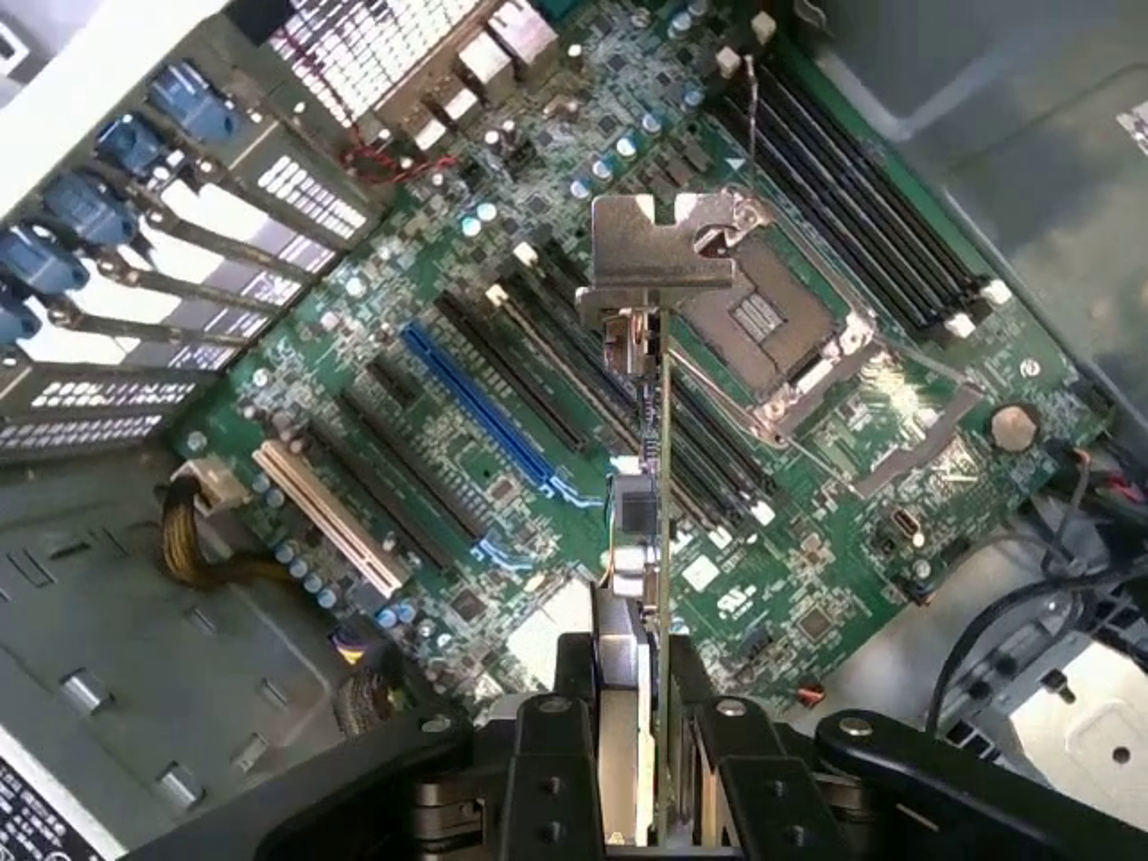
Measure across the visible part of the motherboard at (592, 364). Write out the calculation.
Actual size ≈ 28.9 cm
Edges: (409, 179), (865, 641)
Apparent size = √((865 - 409)² + (641 - 179)²) = 649 px
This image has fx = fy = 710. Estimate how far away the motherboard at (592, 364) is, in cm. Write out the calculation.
Depth = focal length · actual size / apparent size = 710 · 28.9 / 649 = 31.6 cm
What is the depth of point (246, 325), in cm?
29.5
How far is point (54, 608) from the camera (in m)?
0.213
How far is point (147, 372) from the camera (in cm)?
26.1
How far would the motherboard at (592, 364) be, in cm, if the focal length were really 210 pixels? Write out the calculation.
Depth = focal length · actual size / apparent size = 210 · 28.9 / 649 = 9.4 cm
